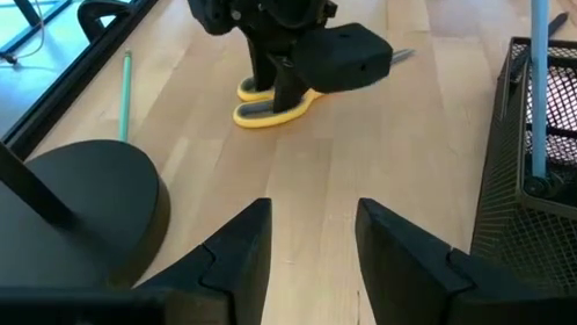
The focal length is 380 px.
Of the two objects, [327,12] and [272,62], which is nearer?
[327,12]

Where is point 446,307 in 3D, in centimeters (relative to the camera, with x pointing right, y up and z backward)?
(2.6, -2.4, -6.3)

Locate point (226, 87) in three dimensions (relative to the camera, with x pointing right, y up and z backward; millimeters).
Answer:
(-65, 79, -391)

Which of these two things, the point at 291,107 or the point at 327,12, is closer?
the point at 327,12

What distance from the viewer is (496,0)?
0.440 metres

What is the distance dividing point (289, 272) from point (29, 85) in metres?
2.292

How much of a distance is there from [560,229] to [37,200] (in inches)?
11.76

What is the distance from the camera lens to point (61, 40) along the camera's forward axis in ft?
7.521

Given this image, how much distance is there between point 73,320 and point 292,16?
0.871ft

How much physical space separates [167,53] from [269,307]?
33.8 cm

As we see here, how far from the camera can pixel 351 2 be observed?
18.91 inches

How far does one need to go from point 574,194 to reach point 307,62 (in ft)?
0.636

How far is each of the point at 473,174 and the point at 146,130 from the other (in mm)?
289

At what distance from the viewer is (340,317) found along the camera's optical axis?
0.227m

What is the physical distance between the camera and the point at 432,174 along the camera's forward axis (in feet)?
0.941

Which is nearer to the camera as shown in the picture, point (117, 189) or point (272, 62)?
point (117, 189)

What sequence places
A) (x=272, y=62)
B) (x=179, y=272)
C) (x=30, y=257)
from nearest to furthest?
(x=179, y=272) < (x=30, y=257) < (x=272, y=62)

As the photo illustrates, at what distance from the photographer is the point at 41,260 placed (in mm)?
245

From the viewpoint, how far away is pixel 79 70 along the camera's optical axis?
0.417 metres

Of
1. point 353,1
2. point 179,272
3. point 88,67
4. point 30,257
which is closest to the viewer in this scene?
point 179,272

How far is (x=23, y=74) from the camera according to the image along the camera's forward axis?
2.070 metres

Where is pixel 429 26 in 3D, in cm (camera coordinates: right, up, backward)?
(16.0, 15.5, -42.2)

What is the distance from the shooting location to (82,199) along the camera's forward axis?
27.6cm
